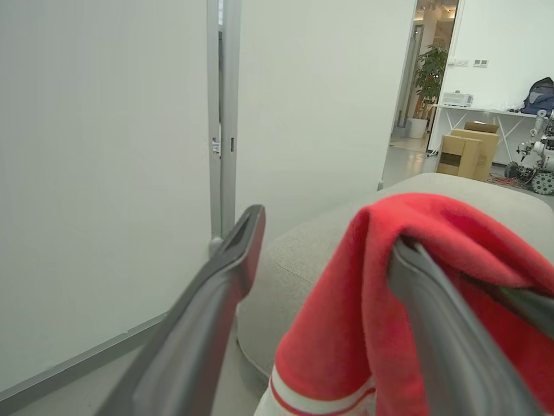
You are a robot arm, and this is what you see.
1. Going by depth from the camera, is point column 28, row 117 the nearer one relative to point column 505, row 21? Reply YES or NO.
YES
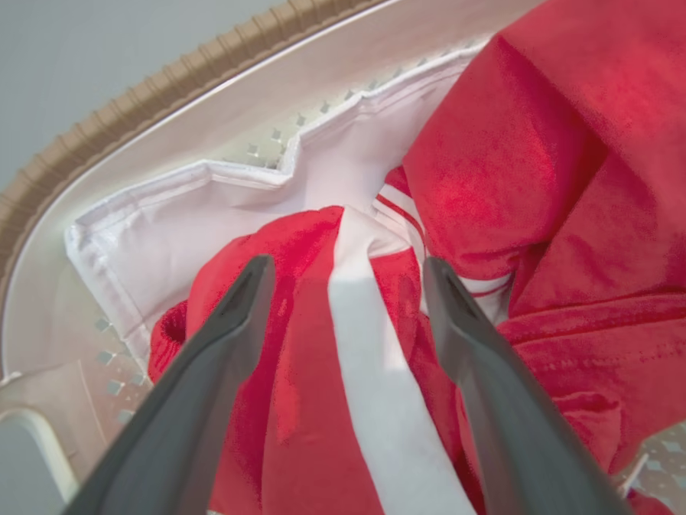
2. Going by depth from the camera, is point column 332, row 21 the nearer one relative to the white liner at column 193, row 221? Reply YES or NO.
YES
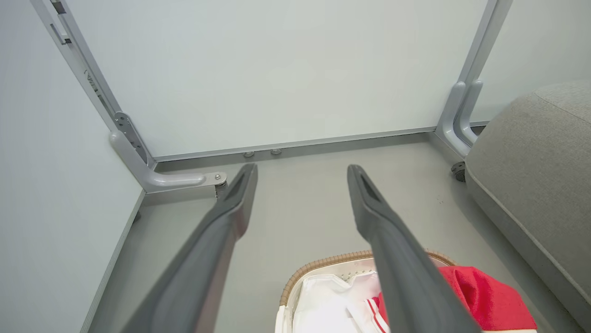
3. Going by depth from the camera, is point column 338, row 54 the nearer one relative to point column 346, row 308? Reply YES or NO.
NO
